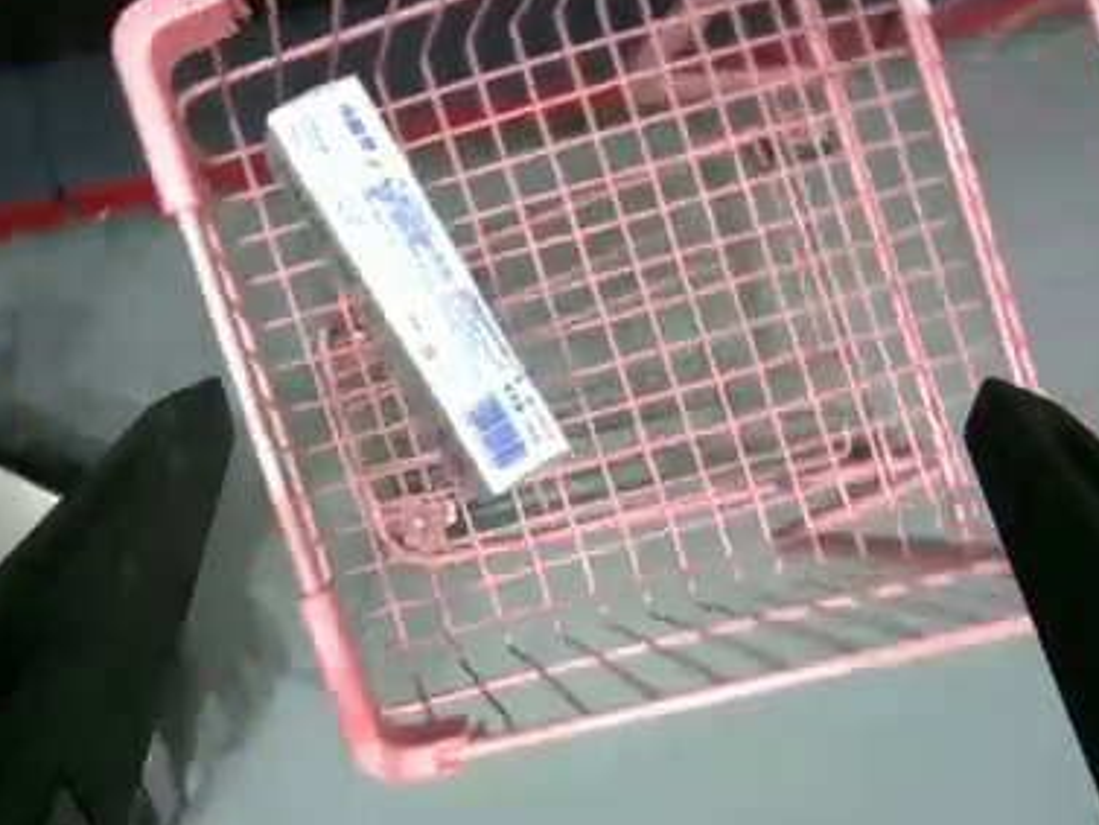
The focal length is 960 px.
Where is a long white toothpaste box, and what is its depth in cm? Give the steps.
Position in the image: (333, 153)
Endpoints: (374, 310), (459, 259)
Apparent span = sqrt((459 - 374)^2 + (310 - 259)^2) = 99 px
True span ≈ 4.4 cm
Distance from the camera = focal length * true span / apparent span = 960 * 4.4 / 99 = 42.7 cm
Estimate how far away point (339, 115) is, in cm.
42.5
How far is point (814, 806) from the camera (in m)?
1.157
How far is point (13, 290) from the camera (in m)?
1.065
